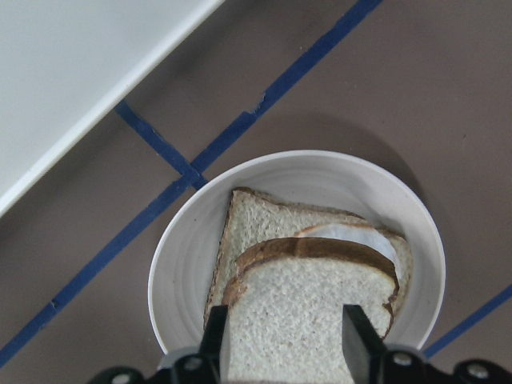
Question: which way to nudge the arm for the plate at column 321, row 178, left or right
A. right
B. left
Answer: A. right

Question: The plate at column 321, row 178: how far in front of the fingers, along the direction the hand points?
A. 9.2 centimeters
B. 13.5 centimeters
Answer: A. 9.2 centimeters

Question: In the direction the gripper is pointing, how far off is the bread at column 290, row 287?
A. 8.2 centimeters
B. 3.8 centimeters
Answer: A. 8.2 centimeters

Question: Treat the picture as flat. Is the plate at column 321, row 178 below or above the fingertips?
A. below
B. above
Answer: B. above

